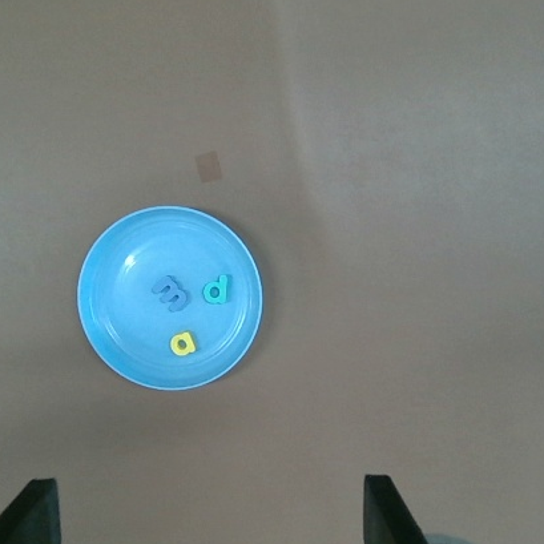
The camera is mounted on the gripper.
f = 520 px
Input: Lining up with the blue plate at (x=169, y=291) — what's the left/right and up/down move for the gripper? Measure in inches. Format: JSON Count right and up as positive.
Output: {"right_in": -2.9, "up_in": 1.0}
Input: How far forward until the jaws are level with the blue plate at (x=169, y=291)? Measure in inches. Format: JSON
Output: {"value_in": 16.0}
